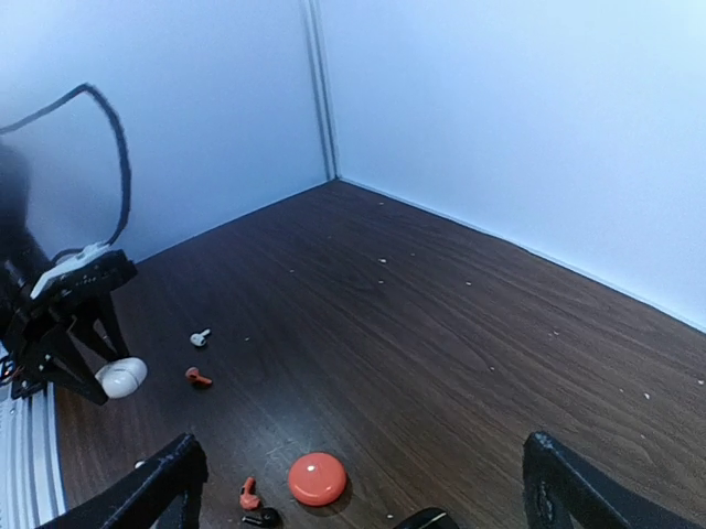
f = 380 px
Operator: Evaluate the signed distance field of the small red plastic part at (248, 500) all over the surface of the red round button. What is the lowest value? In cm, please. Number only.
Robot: 3
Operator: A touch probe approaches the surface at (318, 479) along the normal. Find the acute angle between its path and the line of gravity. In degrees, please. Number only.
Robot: 4
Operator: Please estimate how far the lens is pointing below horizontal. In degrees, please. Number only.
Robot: 33
